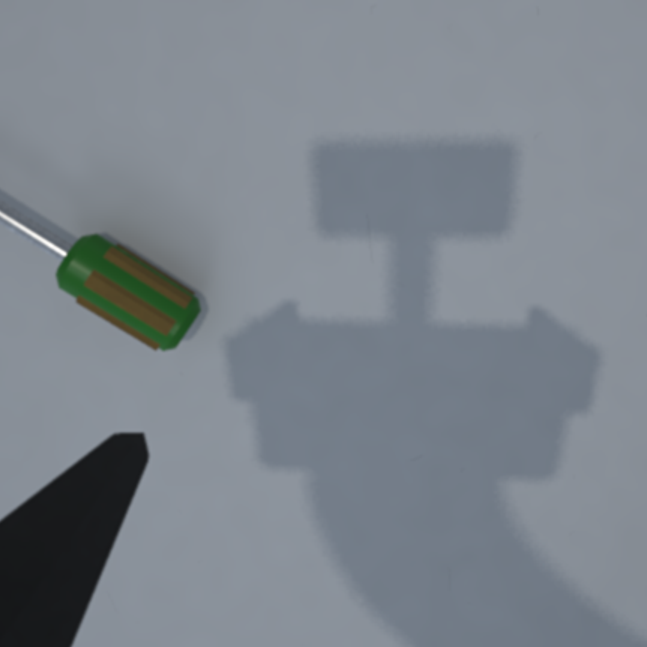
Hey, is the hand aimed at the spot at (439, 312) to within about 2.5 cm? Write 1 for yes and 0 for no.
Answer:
0
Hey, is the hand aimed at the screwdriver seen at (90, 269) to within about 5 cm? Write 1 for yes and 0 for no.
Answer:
0
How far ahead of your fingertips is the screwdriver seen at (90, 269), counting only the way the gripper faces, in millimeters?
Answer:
126 mm.
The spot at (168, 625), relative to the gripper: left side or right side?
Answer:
Left.
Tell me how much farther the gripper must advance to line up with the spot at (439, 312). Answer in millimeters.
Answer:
143 mm.
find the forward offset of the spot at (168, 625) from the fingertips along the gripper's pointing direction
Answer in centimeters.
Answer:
15.2 cm.
